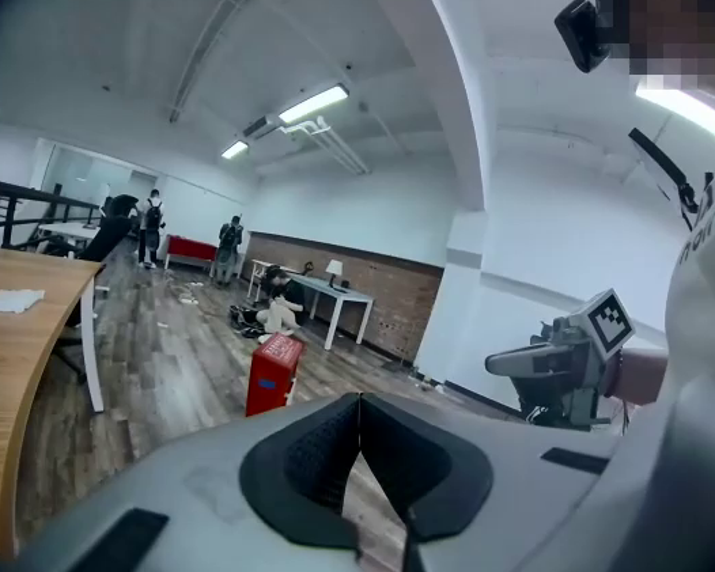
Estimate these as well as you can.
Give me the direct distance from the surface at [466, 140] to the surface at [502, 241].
137.5 cm
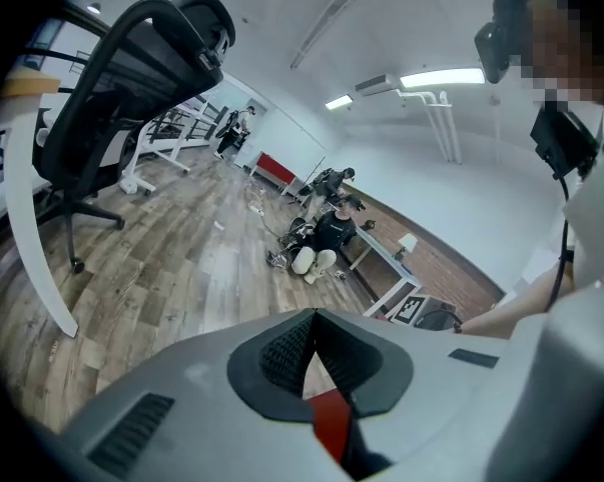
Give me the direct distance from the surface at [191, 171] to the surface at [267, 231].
145.8 cm
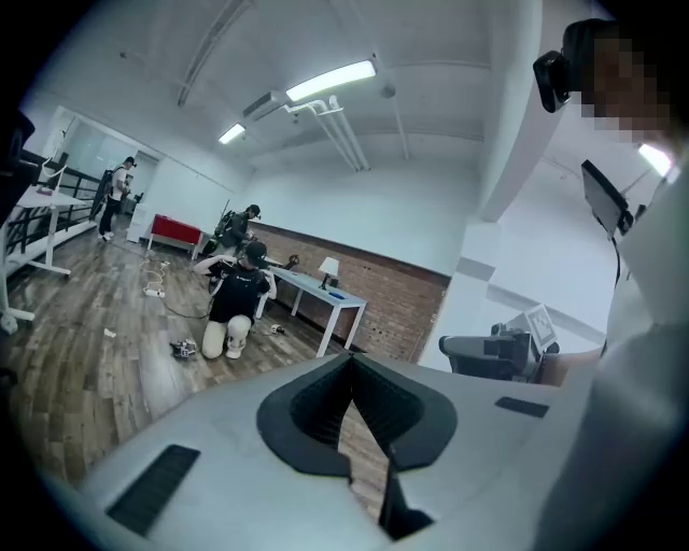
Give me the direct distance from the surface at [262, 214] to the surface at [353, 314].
323.9 cm
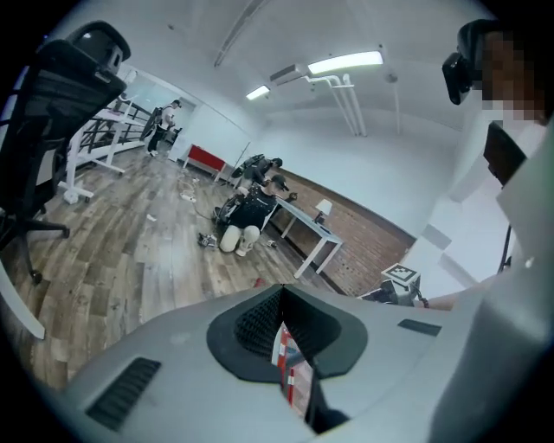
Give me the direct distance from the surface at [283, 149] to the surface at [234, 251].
341.3 cm
